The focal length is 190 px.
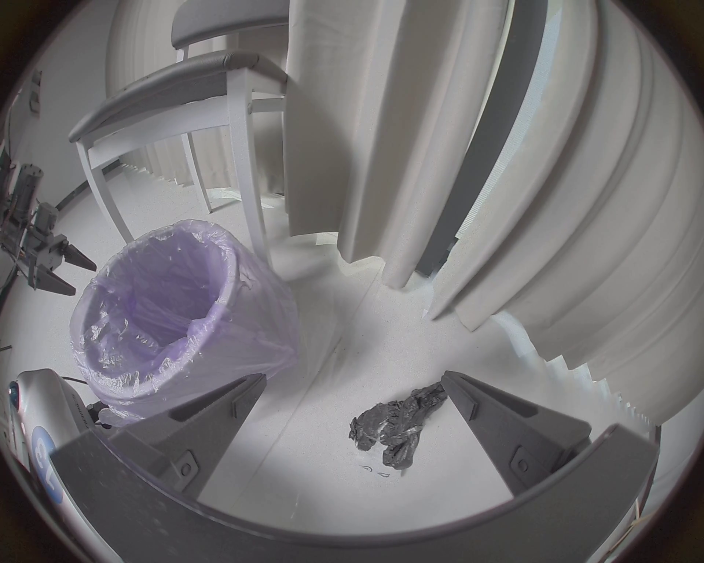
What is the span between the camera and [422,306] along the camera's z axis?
1.583ft

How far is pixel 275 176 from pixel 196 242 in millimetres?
496

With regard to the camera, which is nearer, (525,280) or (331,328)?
(525,280)

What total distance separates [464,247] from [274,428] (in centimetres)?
48.0

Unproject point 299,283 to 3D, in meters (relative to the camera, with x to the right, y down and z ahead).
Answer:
(-0.132, 0.004, 0.471)

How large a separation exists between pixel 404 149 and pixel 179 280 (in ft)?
1.515

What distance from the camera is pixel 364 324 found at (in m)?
0.427

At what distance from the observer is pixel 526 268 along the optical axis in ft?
0.866

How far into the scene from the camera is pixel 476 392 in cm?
6.5

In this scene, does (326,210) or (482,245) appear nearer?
(482,245)

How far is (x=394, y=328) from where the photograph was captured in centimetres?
43.0

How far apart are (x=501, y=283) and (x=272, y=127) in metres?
0.751

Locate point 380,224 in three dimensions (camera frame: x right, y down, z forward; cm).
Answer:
(6.6, -13.4, 43.2)

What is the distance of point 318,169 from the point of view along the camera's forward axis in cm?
41.1

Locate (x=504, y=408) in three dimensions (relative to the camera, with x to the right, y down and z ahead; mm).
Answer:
(54, 45, 48)

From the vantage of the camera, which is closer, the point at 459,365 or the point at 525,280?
the point at 525,280

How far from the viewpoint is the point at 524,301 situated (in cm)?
41.7

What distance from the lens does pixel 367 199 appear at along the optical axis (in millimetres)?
365

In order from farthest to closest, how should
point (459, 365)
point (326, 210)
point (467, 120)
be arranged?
point (326, 210) → point (459, 365) → point (467, 120)

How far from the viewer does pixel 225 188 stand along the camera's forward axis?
0.680m

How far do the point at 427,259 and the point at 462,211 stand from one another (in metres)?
0.172

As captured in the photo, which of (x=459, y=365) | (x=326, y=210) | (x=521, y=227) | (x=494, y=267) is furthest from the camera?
(x=326, y=210)

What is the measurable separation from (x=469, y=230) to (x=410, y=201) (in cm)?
13.7
